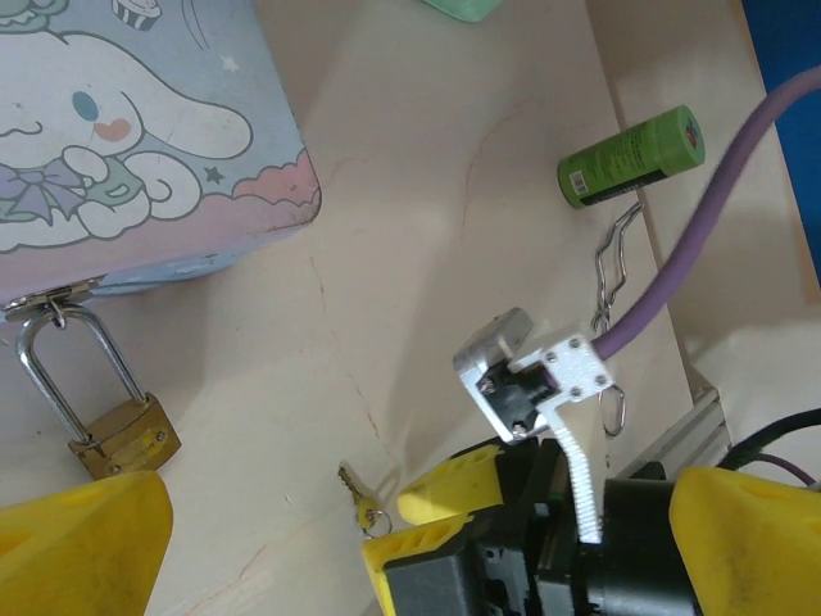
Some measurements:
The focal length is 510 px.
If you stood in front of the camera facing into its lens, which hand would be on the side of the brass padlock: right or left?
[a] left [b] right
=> b
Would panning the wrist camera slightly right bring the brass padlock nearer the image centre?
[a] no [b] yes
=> a
